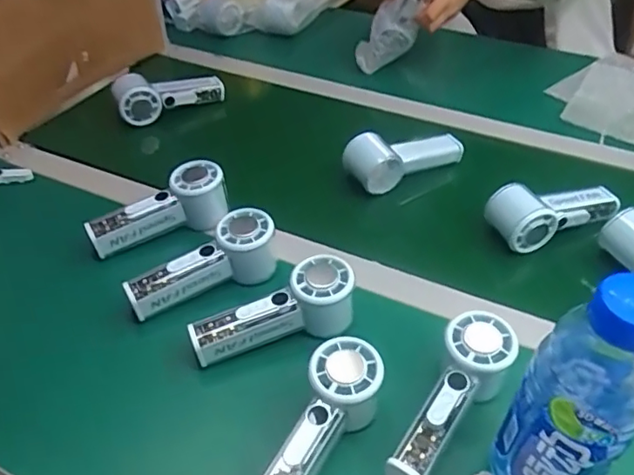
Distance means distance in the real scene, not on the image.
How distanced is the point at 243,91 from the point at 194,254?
42.1cm

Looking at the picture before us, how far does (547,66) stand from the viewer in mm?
976

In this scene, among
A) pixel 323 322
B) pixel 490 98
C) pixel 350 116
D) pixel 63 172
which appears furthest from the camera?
pixel 490 98

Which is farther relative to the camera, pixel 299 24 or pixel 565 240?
pixel 299 24

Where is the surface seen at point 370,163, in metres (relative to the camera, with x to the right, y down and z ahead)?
(0.062, -0.086, 0.663)

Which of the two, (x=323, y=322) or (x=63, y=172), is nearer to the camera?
(x=323, y=322)

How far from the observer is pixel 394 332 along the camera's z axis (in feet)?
1.84

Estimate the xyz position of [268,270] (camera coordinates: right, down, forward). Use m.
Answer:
(-0.049, 0.033, 0.576)

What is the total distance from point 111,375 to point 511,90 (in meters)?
0.78

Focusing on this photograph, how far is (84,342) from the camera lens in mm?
565

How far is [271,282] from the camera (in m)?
0.58

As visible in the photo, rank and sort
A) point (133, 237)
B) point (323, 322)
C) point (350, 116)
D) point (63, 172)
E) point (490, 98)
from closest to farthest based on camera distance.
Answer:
point (323, 322), point (133, 237), point (63, 172), point (350, 116), point (490, 98)

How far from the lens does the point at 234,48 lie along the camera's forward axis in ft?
3.30

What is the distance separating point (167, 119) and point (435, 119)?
1.236 ft

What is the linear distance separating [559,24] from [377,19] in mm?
350

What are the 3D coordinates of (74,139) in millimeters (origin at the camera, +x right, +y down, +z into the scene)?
(-365, -147, 858)

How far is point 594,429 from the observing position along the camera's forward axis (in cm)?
32.5

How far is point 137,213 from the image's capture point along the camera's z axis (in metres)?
0.60

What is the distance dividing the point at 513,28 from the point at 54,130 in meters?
0.86

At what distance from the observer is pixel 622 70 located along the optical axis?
90.9cm

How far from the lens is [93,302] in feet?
1.94

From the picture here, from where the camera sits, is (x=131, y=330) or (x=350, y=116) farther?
(x=350, y=116)

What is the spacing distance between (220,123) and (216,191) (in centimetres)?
25.7
